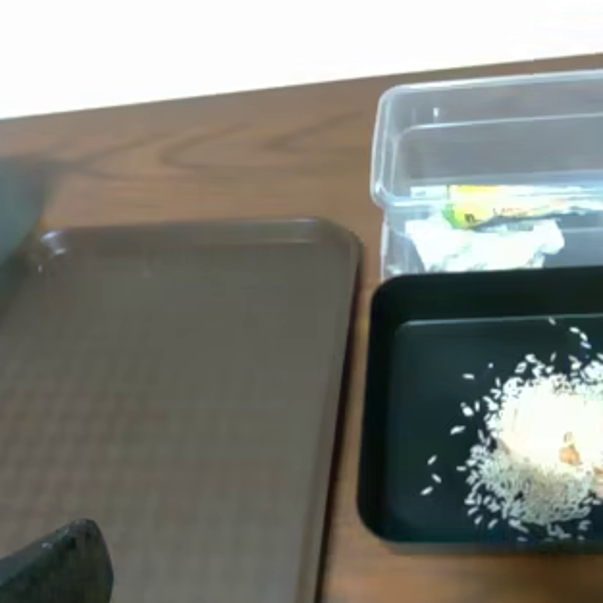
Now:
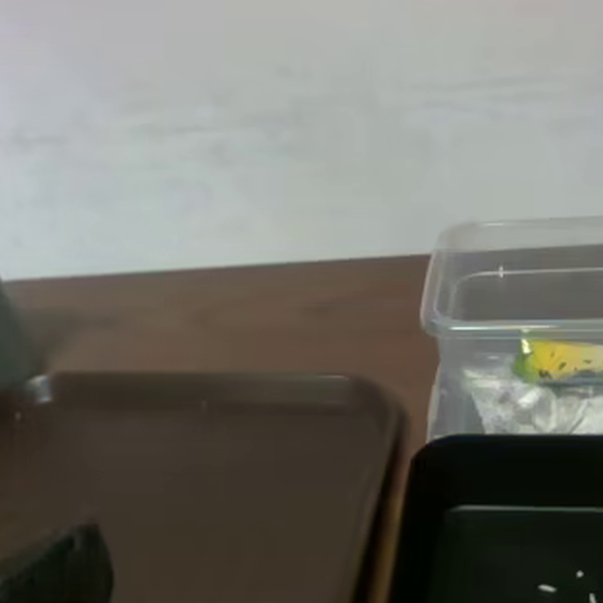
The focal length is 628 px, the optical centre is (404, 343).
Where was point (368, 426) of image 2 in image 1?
[334, 261]
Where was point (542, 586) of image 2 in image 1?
[465, 375]
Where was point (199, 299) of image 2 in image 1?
[162, 138]
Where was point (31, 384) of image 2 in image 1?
[43, 240]
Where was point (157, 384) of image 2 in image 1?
[152, 233]
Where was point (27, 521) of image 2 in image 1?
[86, 356]
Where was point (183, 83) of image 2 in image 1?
out of view
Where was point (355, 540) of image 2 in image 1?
[335, 352]
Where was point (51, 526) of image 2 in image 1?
[106, 359]
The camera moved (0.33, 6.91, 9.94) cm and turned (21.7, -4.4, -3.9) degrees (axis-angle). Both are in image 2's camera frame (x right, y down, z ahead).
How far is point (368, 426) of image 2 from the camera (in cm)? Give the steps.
Match in image 1: (334, 261)
Lens distortion: small
Corrected for the turn = (334, 261) rotated by (-21.7, 4.4, 3.9) degrees = (380, 499)
Parallax in y = 499 − 426 = 73 px
Pixels from centre = 499 − 343 = 156 px
Depth = (focal length × move down − pixels from centre × move ahead) / parallax = (628 × 6.91 − 156 × 9.94) / 73 = (4339.48 − 1550.64) / 73 = 2788.84 / 73 = 38.2 cm
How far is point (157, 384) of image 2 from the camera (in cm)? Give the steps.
Match in image 1: (152, 233)
Lens distortion: small
Corrected for the turn = (152, 233) rotated by (-21.7, 4.4, 3.9) degrees = (206, 458)
Parallax in y = 458 − 384 = 74 px
Pixels from centre = 458 − 343 = 115 px
Depth = (focal length × move down − pixels from centre × move ahead) / parallax = (628 × 6.91 − 115 × 9.94) / 74 = (4339.48 − 1143.1) / 74 = 3196.38 / 74 = 43.2 cm
